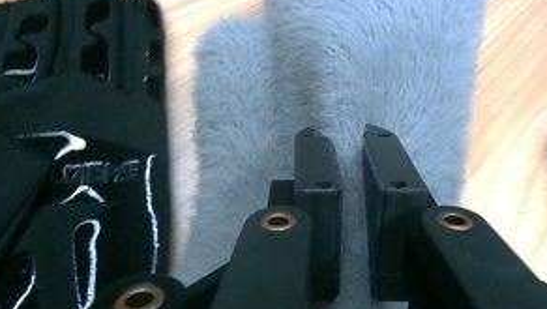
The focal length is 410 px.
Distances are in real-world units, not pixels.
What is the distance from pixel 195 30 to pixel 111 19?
36 millimetres

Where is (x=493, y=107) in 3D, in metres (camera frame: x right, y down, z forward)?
(0.110, -0.024, 0.193)

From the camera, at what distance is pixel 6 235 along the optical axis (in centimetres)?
13.0

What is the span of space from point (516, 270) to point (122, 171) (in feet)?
0.417

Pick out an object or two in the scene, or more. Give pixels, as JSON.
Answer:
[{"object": "grey mitten", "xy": [368, 45]}]

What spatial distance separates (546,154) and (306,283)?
177 mm

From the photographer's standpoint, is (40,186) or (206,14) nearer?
(40,186)

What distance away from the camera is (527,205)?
6.65 inches

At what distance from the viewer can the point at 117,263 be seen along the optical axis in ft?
0.442

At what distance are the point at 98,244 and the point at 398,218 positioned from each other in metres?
0.099

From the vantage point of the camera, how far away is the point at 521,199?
0.170 metres

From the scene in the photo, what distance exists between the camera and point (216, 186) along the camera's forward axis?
14.6cm

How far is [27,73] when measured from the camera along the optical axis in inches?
6.16

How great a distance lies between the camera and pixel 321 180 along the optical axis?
0.288 ft

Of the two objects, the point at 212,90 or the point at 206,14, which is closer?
the point at 212,90

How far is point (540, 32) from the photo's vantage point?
22.6 cm

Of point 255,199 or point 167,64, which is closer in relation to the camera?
point 255,199

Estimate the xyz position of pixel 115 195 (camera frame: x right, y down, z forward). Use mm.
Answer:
(-53, 14, 144)
